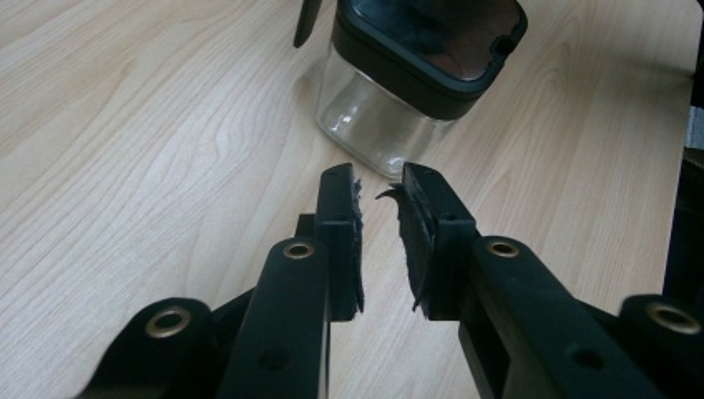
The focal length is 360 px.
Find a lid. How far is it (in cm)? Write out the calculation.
Position in the image: (430, 45)
Edges: (347, 59), (503, 59)
Span in the image = 503 - 347 = 156 px
Real span ≈ 6.6 cm
Depth = focal length · real span / span in the image = 360 · 6.6 / 156 = 15.2 cm
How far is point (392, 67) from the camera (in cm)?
14.6
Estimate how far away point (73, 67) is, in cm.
20.6
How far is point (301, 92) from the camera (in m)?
0.231
